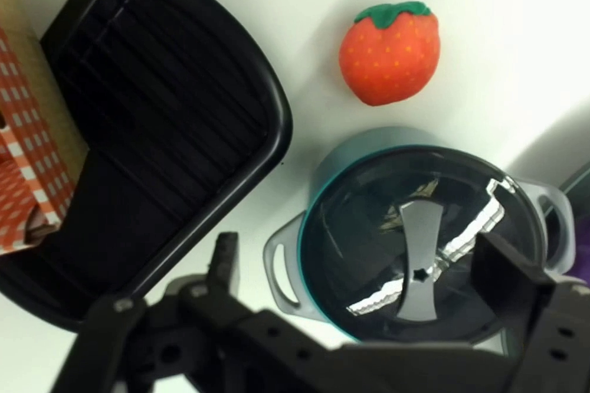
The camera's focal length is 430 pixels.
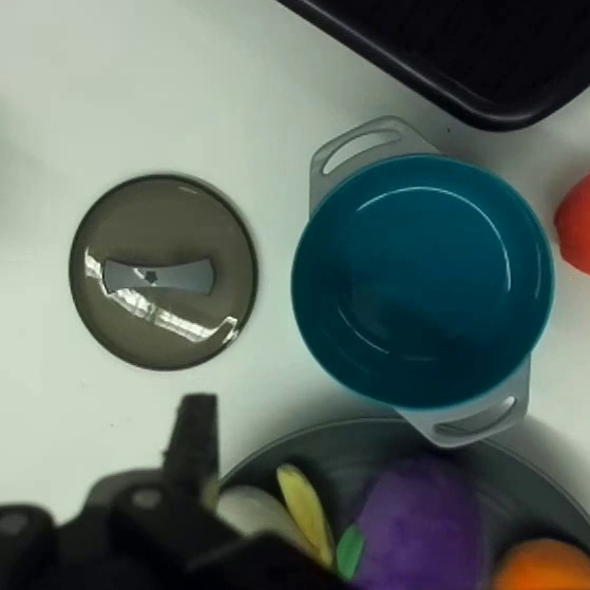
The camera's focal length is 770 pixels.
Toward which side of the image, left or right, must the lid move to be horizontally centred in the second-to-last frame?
left

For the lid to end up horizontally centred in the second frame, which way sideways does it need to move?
right

